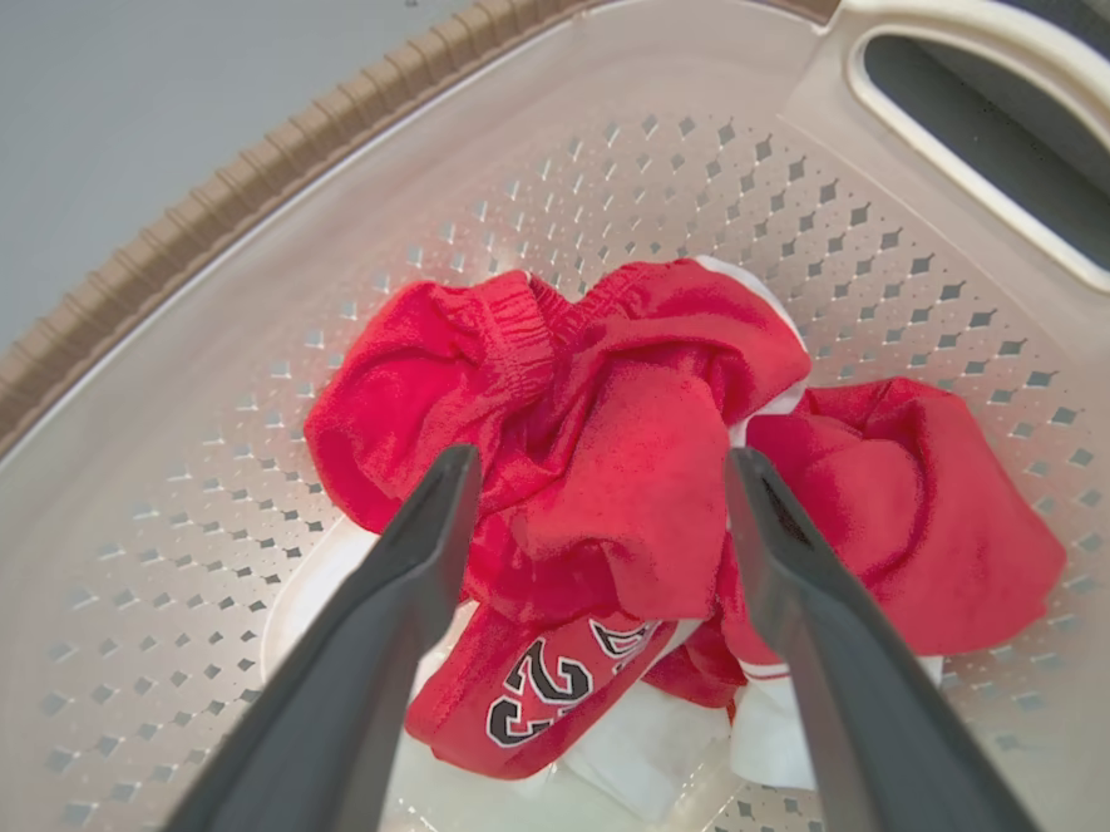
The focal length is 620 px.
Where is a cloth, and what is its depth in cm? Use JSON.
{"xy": [598, 390], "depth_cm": 18.4}
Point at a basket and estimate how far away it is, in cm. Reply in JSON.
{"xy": [90, 554], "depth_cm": 13.9}
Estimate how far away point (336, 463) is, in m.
0.180
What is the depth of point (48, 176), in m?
0.304
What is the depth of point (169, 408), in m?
0.139
